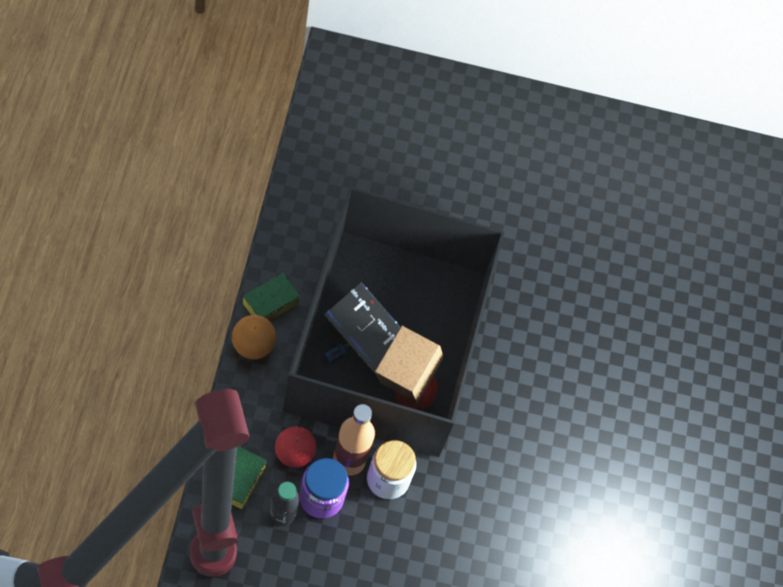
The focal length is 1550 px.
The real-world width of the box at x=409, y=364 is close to 0.10 m.
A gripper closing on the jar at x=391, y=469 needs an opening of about 0.07 m.
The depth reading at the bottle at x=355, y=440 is 2.68 m.
